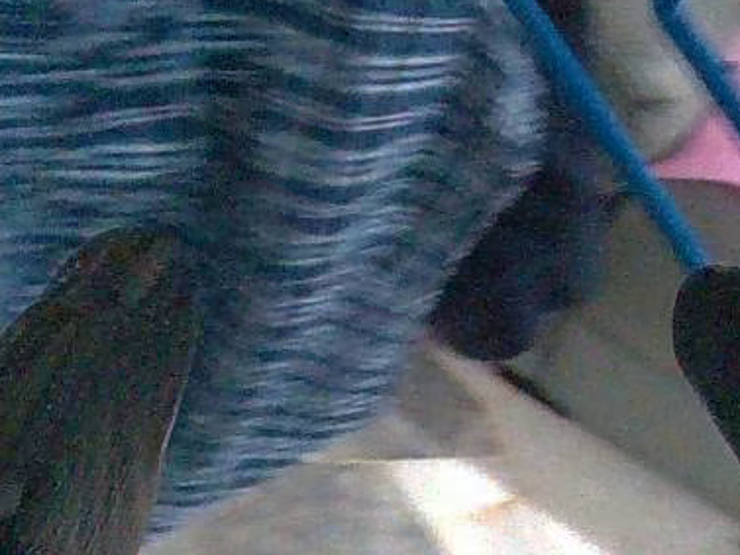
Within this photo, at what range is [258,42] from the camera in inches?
10.27

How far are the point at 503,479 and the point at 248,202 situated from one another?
2.486 feet

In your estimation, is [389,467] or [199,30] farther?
[389,467]

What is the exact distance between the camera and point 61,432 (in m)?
0.065

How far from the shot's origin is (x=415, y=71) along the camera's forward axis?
276mm

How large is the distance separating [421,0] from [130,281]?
8.07 inches

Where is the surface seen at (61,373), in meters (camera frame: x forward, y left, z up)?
(0.068, 0.026, -0.008)

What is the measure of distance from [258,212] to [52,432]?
247 millimetres

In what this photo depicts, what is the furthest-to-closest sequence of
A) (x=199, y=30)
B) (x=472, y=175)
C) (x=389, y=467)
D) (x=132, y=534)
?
1. (x=389, y=467)
2. (x=472, y=175)
3. (x=199, y=30)
4. (x=132, y=534)

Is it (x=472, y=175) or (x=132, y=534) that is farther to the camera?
(x=472, y=175)

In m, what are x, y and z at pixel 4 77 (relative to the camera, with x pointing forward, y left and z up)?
(0.245, 0.111, 0.061)

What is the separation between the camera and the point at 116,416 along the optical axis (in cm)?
7.6

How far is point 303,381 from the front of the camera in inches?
15.55

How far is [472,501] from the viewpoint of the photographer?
95.6cm

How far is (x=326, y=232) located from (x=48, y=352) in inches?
9.73

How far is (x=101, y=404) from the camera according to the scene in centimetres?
7.2

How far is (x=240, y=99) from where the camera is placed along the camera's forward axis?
27.6cm

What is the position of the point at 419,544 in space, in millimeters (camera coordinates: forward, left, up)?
(914, -56, -300)

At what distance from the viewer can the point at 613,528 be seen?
96.9 cm

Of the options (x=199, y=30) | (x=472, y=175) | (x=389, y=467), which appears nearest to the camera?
(x=199, y=30)

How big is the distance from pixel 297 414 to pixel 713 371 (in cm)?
33.9
